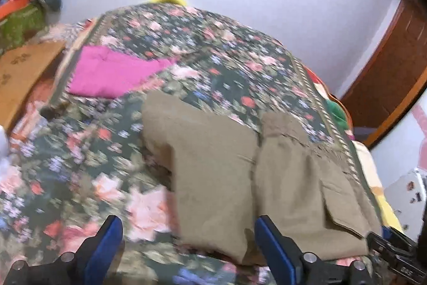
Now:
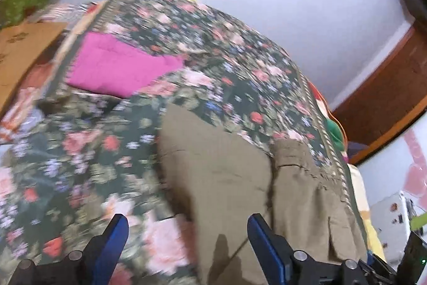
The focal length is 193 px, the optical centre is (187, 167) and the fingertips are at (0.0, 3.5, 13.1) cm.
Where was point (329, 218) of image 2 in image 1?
[322, 182]
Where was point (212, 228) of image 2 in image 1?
[193, 198]
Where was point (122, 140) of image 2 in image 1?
[114, 131]
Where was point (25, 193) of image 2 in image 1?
[31, 187]
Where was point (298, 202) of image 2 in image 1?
[284, 167]
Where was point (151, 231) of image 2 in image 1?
[134, 203]
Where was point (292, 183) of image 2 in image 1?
[277, 151]
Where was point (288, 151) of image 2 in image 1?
[273, 122]
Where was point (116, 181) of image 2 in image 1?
[107, 164]
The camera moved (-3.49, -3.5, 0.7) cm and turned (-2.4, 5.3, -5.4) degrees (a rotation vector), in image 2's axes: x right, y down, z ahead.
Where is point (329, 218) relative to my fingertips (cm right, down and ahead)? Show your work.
Match in image 1: (322, 182)
Lens distortion: too large to triangulate
Depth ≈ 15.0 cm
Right of the camera ≈ 14.3 cm
Down from the camera ≈ 5.2 cm
From the fingertips = (right, down, depth) - fingertips = (14.3, 5.2, 15.0) - (0.0, 3.5, 13.1) = (14.3, 1.7, 1.9) cm
Between the fingers? no
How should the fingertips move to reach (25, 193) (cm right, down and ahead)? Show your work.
Match in image 1: (31, 187)
Lens distortion: too large to triangulate
Depth ≈ 18.1 cm
Right of the camera ≈ -20.8 cm
Down from the camera ≈ 3.4 cm
From the fingertips = (right, down, depth) - fingertips = (-20.8, 3.4, 18.1) - (0.0, 3.5, 13.1) = (-20.8, -0.1, 5.0) cm
Between the fingers? no
